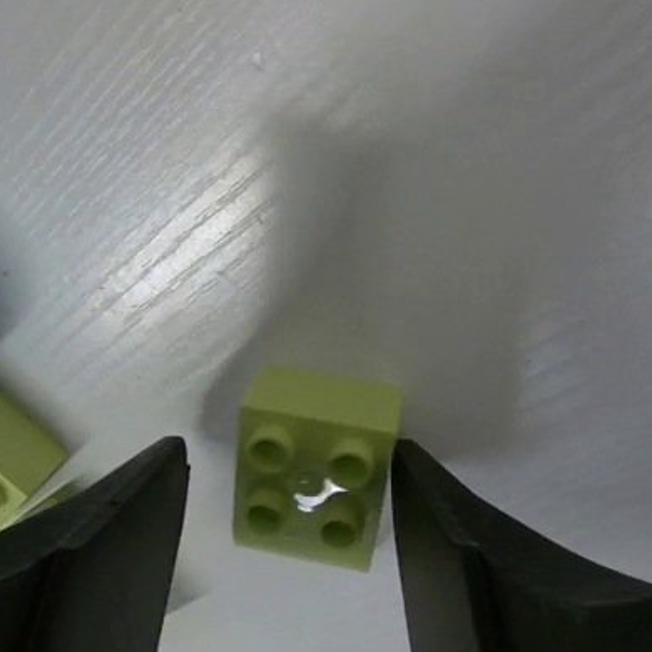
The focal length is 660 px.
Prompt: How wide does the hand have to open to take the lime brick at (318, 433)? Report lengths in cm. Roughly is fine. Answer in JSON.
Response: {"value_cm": 3}

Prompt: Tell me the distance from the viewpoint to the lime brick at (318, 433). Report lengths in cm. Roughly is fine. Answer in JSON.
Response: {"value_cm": 13}

